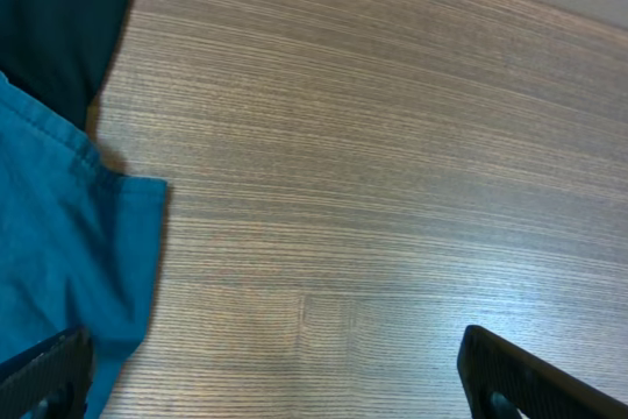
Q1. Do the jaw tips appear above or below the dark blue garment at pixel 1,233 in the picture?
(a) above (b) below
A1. (b) below

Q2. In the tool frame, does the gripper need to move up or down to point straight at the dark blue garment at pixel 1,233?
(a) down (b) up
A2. (a) down

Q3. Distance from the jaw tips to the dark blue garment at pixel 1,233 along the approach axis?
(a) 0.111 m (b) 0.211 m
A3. (a) 0.111 m

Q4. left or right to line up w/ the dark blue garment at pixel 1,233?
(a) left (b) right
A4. (a) left

